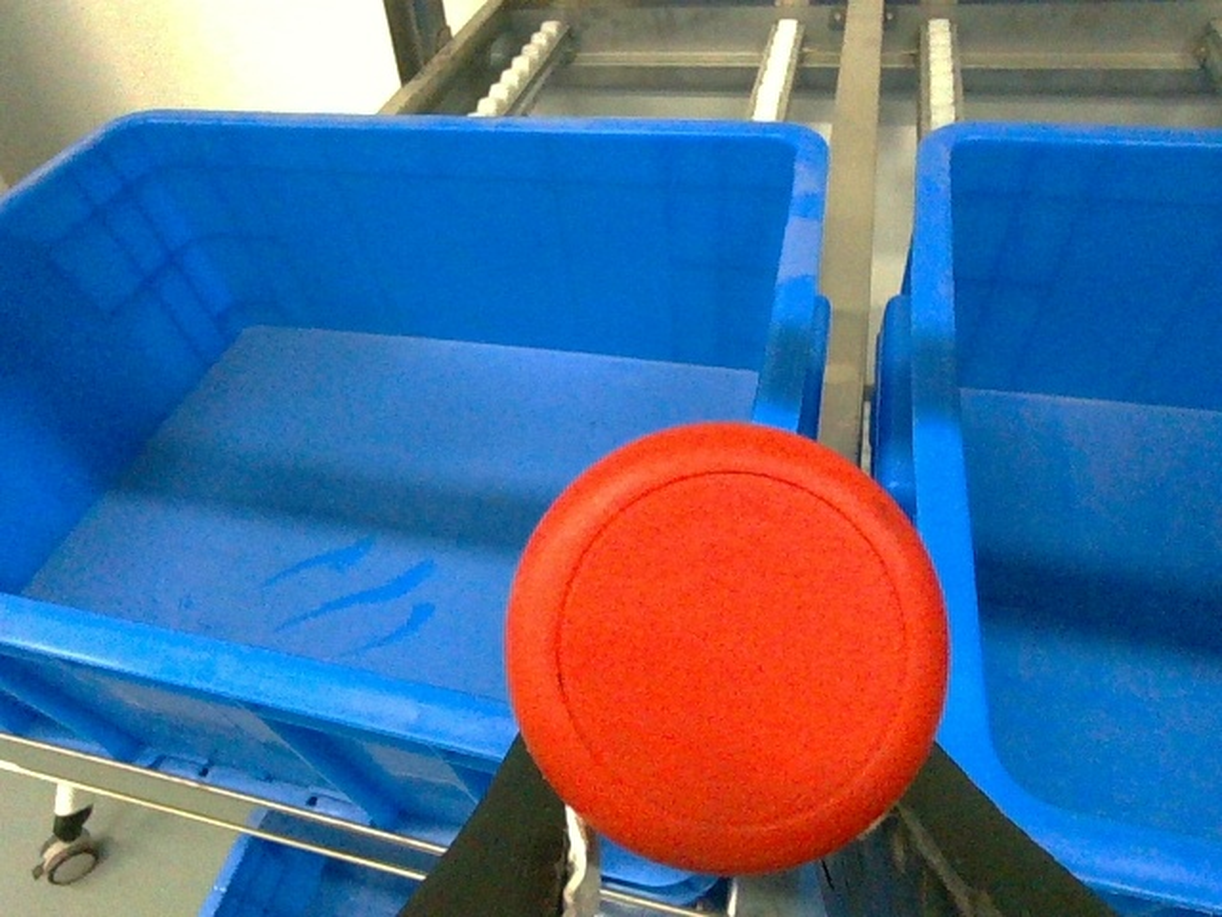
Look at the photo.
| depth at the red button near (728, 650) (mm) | 59 |
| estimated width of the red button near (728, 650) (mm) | 35 |
